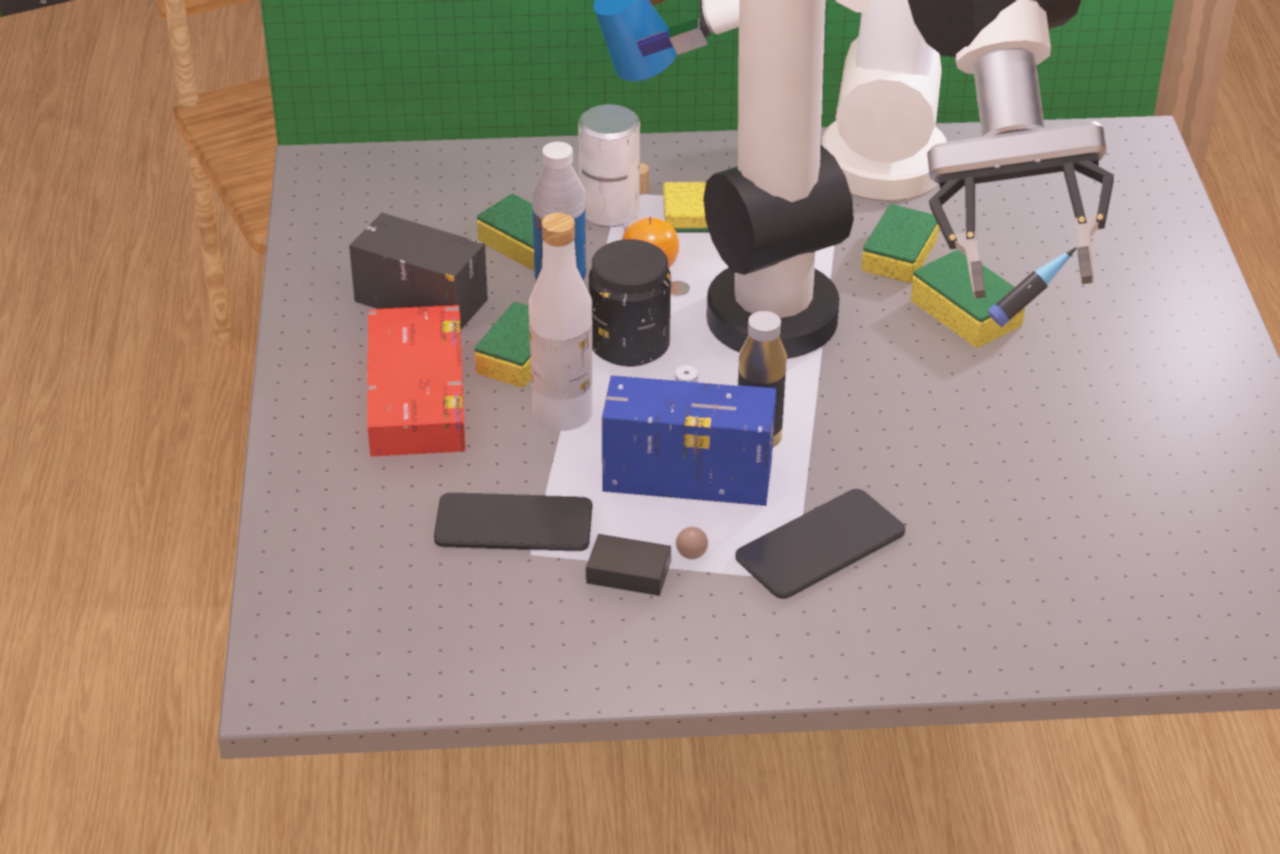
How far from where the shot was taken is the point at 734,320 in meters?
2.325

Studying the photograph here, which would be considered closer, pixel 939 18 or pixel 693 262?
pixel 939 18

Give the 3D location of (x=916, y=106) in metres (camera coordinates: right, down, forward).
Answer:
(0.301, -0.348, 2.471)

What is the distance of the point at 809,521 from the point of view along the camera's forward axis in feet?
7.011

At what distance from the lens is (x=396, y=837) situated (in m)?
2.935

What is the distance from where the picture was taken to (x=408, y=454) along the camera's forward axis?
7.278 ft

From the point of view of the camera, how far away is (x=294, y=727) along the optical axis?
1.951 m

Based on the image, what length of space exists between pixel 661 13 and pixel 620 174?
29.3cm

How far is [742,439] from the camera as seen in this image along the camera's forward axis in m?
2.113

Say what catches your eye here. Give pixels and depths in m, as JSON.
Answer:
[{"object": "bottle", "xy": [560, 333], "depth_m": 2.166}, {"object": "cup", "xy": [626, 34], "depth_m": 2.498}]

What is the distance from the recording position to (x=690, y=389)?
7.048 ft

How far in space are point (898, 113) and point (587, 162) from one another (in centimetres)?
34.4

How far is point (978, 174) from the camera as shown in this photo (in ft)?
6.320

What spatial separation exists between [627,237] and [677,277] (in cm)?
7.2

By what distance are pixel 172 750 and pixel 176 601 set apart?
283 millimetres

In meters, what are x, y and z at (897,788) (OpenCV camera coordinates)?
(0.340, 0.477, 3.000)

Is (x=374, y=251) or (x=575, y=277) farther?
(x=374, y=251)

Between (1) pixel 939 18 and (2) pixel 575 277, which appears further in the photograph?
(2) pixel 575 277
